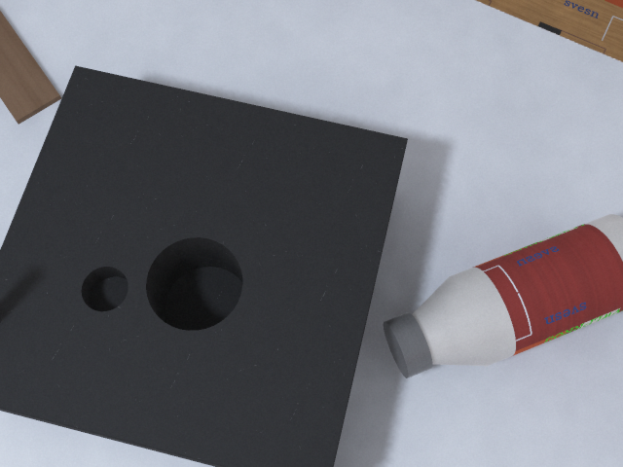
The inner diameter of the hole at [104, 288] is 21 mm.
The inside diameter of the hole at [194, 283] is 44 mm.
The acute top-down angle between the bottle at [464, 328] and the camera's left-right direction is 22 degrees.
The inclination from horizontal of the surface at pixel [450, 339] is 33 degrees.
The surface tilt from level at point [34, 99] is 0 degrees.
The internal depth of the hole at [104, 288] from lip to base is 17 mm.
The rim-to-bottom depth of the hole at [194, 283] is 46 mm.
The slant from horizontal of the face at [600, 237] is 27 degrees.
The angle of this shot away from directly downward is 20 degrees.
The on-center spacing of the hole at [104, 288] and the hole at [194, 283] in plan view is 41 mm.
